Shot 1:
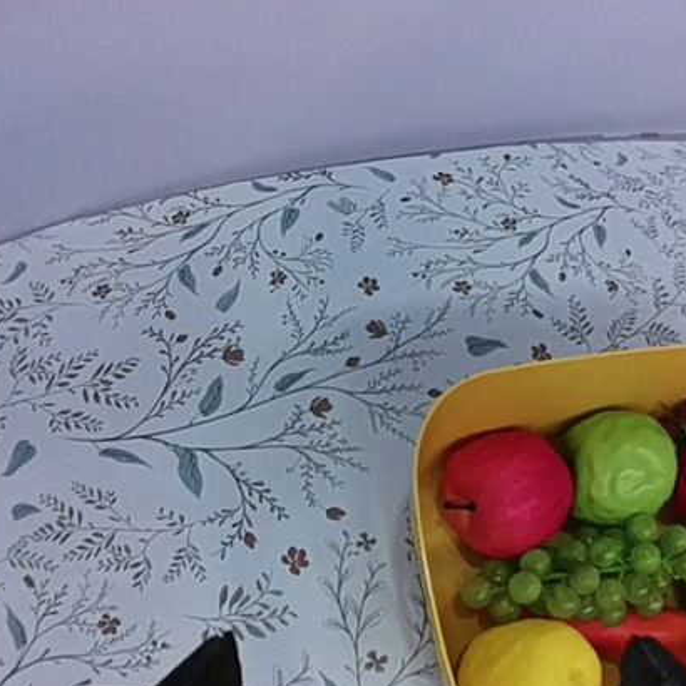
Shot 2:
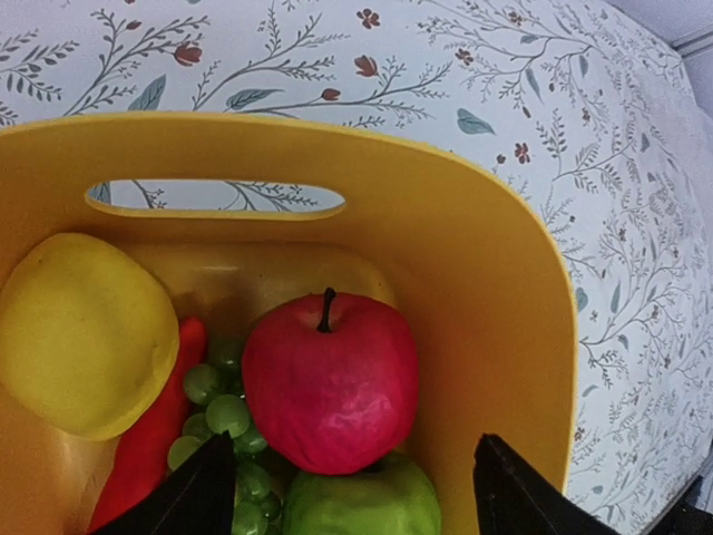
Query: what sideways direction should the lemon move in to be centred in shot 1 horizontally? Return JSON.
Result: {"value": "left"}
